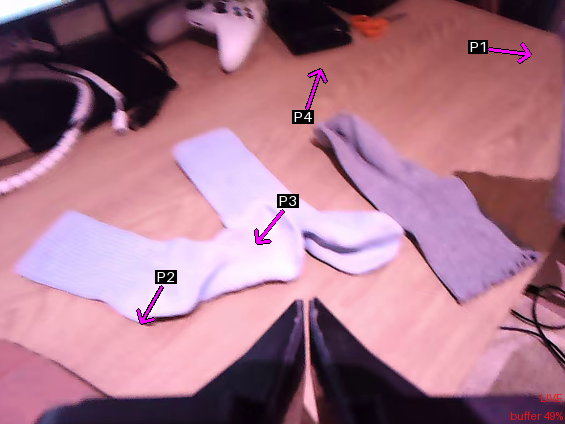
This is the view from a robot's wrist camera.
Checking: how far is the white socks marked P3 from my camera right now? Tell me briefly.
Estimated at 39.2 centimeters.
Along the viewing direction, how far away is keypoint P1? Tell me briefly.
65.1 centimeters or so.
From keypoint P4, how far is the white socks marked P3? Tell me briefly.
That's roughly 34.3 centimeters.
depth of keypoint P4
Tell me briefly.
The camera is 63.2 centimeters from keypoint P4.
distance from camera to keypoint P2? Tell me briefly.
35.3 centimeters from the camera.
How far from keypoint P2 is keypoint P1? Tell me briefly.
~65.8 centimeters
